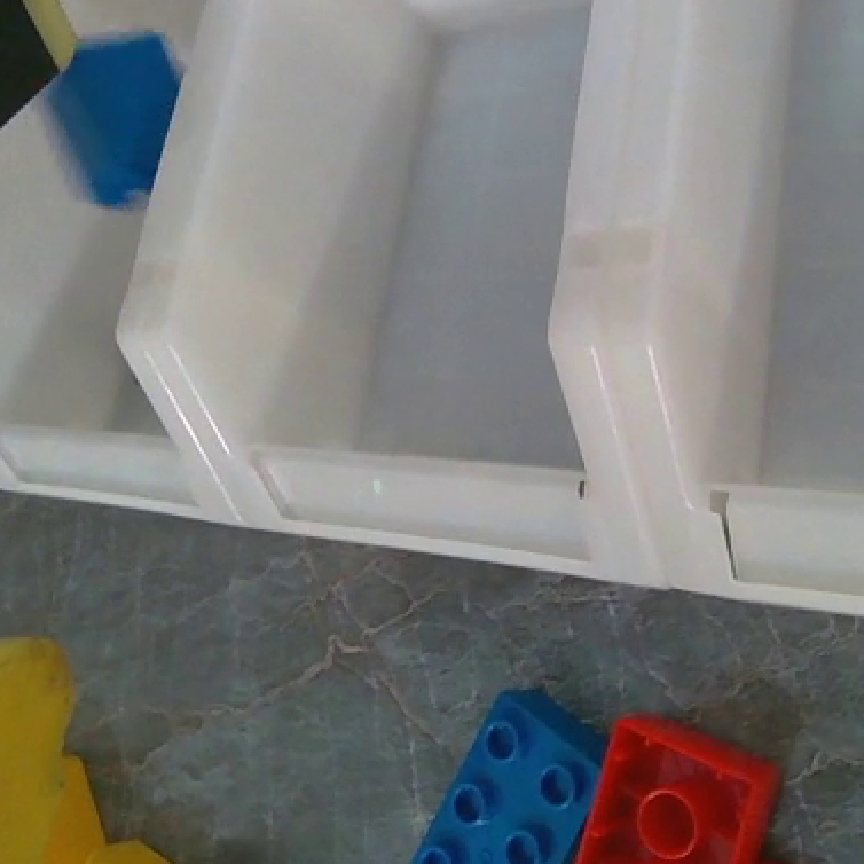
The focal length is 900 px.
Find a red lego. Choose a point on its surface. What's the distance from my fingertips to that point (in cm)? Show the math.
Where the fingertips would meet: pixel (524, 682), depth ≈ 9.3 cm
Red lego: pixel (681, 810), depth ≈ 18.3 cm
Forward = object depth - fingertip depth = 18.3 - 9.3 = 9.0 cm
Right of the fingertips ≈ 3.3 cm
Down from the fingertips ≈ 6.0 cm
Total distance = √(forward² + right² + down²) = √(9.0² + 3.3² + 6.0²) = 11.3 cm
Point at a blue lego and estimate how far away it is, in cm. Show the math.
Location: (503, 835)
Edge pixels: (456, 780), (576, 842)
Size in pixels = √((576 - 456)² + (842 - 780)²) = 135 px
Real size ≈ 3.0 cm
Distance = focal length · real size / size in pixels = 900 · 3.0 / 135 = 20.0 cm
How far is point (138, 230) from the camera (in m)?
0.340
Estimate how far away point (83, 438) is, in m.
0.268
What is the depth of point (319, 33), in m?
0.252
